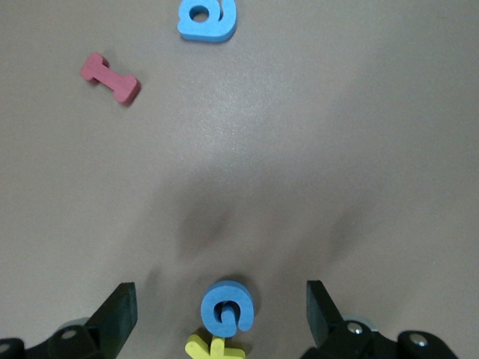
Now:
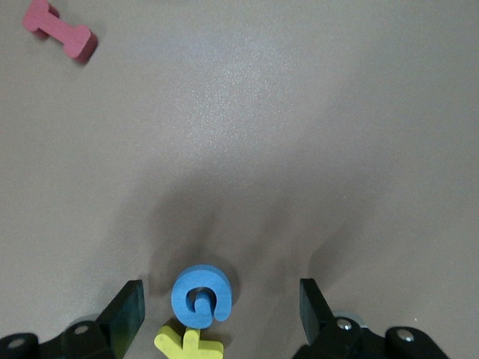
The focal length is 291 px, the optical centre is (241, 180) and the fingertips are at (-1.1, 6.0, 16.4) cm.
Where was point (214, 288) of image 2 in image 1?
[238, 302]
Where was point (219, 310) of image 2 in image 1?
[243, 320]
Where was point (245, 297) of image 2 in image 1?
[265, 309]
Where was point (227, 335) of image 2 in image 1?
[249, 343]
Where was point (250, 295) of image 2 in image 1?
[269, 307]
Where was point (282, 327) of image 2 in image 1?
[298, 337]
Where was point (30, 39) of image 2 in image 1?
[84, 85]
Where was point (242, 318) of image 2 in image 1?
[263, 328]
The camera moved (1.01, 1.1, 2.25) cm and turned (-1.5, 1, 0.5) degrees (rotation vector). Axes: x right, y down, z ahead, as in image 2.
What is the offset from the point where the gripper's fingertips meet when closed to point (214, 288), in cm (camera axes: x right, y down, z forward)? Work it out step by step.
In image 1: (238, 302)
Lens distortion: small
Without the rotation = (238, 302) rotated by (1.5, -1, -0.5) degrees = (234, 293)
Parallax in x = 234 - 214 = 20 px
Pixels from centre = 234 - 241 = -7 px
Depth = (focal length * move right - pixels from centre * move ahead) / parallax = (291 * 1.01 - (-7) * 2.25) / 20 = (293.91 - (-15.75)) / 20 = 309.66 / 20 = 15.5 cm
Right of the camera = (x - centre x) * depth / focal length = (214 - 241) * 15.5 / 291 = -1.4 cm
Down from the camera = (y - centre y) * depth / focal length = (288 - 180) * 15.5 / 291 = 5.8 cm
From the fingertips = (right, down, depth) - fingertips = (-1.4, 5.8, 15.5) - (-1.1, 6.0, 16.4) = (-0.3, -0.2, -0.9) cm
If I closed now, would that point be between the fingertips? yes
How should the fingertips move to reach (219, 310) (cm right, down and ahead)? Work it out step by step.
In image 1: (243, 320)
Lens distortion: small
Without the rotation = (243, 320) rotated by (1.5, -1, -0.5) degrees = (239, 311)
Parallax in x = 239 - 219 = 20 px
Pixels from centre = 239 - 241 = -2 px
Depth = (focal length * move right - pixels from centre * move ahead) / parallax = (291 * 1.01 - (-2) * 2.25) / 20 = (293.91 - (-4.5)) / 20 = 298.41 / 20 = 14.9 cm
Right of the camera = (x - centre x) * depth / focal length = (219 - 241) * 14.9 / 291 = -1.1 cm
Down from the camera = (y - centre y) * depth / focal length = (310 - 180) * 14.9 / 291 = 6.7 cm
From the fingertips = (right, down, depth) - fingertips = (-1.1, 6.7, 14.9) - (-1.1, 6.0, 16.4) = (0.0, 0.7, -1.5) cm
If I closed now, would that point be between the fingertips? yes
